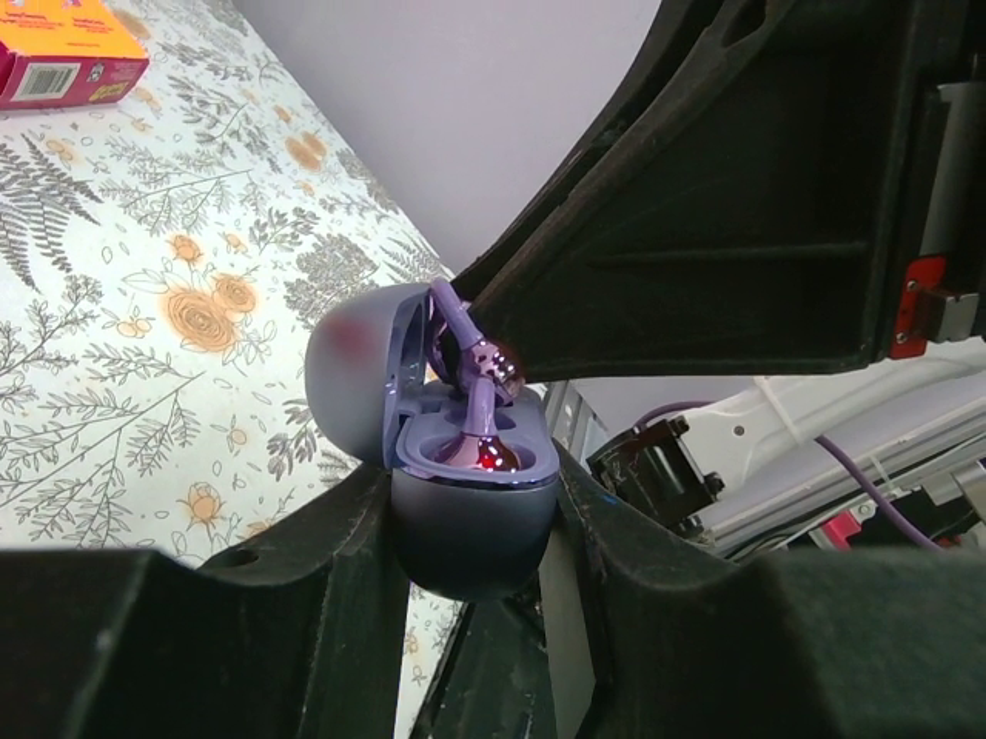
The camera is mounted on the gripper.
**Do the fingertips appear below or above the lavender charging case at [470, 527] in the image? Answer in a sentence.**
In the image, the fingertips are above the lavender charging case at [470, 527].

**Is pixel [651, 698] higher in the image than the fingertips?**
No.

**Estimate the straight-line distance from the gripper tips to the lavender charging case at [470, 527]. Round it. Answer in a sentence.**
The lavender charging case lies roughly 6 centimeters from the fingertips.

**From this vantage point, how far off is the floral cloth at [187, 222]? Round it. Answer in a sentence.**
Relative to the camera, the floral cloth sits at a depth of 39 centimeters.

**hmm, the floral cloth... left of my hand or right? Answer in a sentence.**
Relative to the gripper, the floral cloth is on the left.

